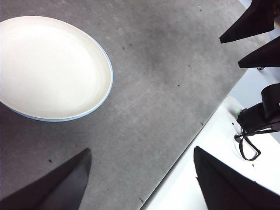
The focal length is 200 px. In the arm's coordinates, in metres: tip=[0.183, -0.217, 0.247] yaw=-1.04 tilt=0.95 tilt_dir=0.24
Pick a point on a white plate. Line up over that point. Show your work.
White plate: pixel (50, 66)
Spot straight below the gripper: (89, 195)
Gap right in the image ≈ -0.092 m
Gap up in the image ≈ 0.177 m
Image right, in the arm's axes = (cos(yaw), sin(yaw)) = (cos(-1.04), sin(-1.04)) = (0.506, -0.862)
Image up, in the arm's axes = (-sin(yaw), cos(yaw)) = (0.862, 0.506)
Move = gap right × image right + gap up × image up = -0.092 × (0.506, -0.862) + 0.177 × (0.862, 0.506) = (0.106, 0.169) m
New position = tip + move = (0.183, -0.217) + (0.106, 0.169) = (0.289, -0.048) m
Distance to move = √(0.106² + 0.169²) = 0.199 m
Already lined up (within 0.02 m)? 0.199 ≥ 0.02, so no
